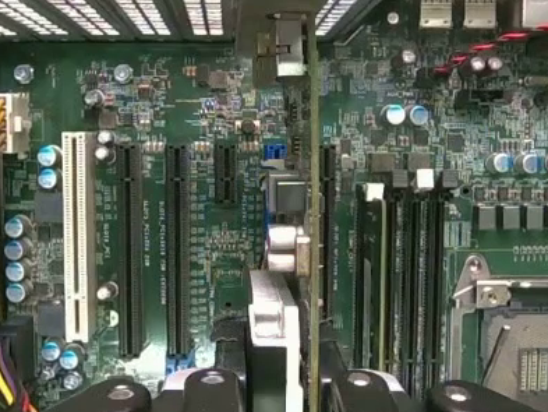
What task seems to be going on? Inserting or removing a computer card
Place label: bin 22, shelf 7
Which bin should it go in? Bin 22
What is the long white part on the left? An expansion card slot
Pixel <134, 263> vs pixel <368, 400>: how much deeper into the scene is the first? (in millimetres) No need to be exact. By about 128 mm.
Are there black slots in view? Yes
